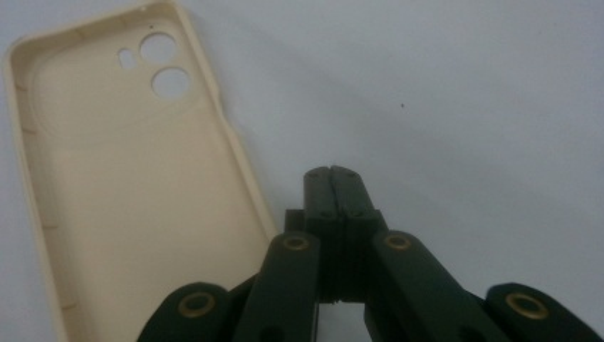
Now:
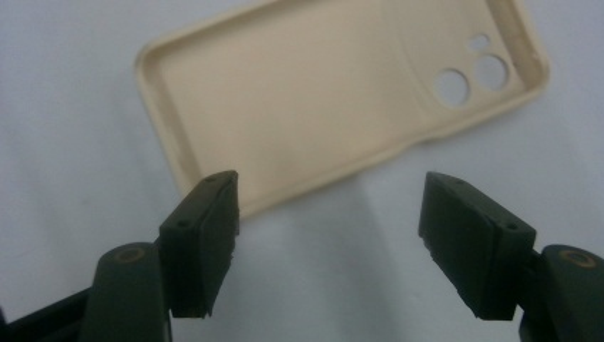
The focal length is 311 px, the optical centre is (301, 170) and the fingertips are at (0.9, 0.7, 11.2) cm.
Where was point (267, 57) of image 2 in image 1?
out of view
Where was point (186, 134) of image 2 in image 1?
out of view
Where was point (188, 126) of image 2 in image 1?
out of view
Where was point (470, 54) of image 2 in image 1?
[138, 64]
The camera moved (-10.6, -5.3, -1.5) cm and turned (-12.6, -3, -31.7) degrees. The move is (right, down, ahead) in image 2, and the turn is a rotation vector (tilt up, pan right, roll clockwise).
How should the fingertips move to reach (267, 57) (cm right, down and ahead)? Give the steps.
Same point in image 1: out of view, so can't triangulate
Depth ~ 14.0 cm
Right of the camera = (x - centre x) * depth / focal length = (267 - 301) * 14.0 / 311 = -1.5 cm
Down from the camera = (y - centre y) * depth / focal length = (57 - 170) * 14.0 / 311 = -5.1 cm
From the fingertips = (right, down, depth) - fingertips = (-1.5, -5.1, 14.0) - (0.9, 0.7, 11.2) = (-2.4, -5.8, 2.8) cm
Would closing now pinch that exact spot? no
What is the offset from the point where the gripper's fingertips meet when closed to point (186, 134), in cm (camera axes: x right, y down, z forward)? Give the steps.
Same point in image 1: out of view, so can't triangulate
Depth ~ 13.5 cm
Right of the camera = (x - centre x) * depth / focal length = (186 - 301) * 13.5 / 311 = -5.0 cm
Down from the camera = (y - centre y) * depth / focal length = (134 - 170) * 13.5 / 311 = -1.6 cm
From the fingertips = (right, down, depth) - fingertips = (-5.0, -1.6, 13.5) - (0.9, 0.7, 11.2) = (-5.9, -2.3, 2.3) cm
Would closing now pinch that exact spot? no
